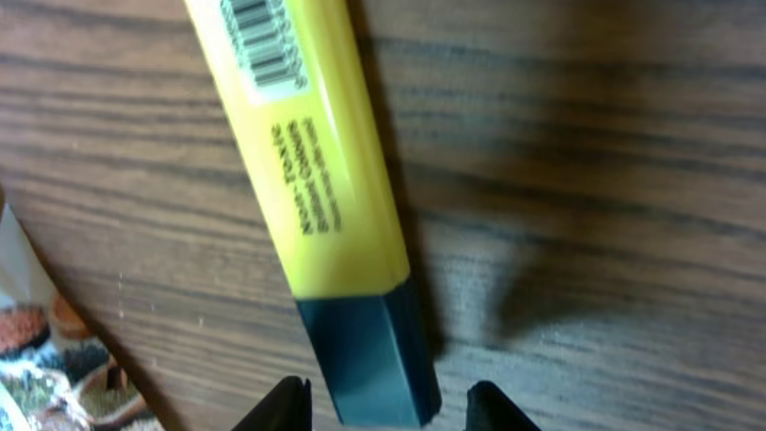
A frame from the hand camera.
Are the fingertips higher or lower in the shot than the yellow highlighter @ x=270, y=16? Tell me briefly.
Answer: In the shot, the fingertips appear lower than the yellow highlighter @ x=270, y=16.
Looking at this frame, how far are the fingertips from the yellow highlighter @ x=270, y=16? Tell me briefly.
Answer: 7.4 cm.
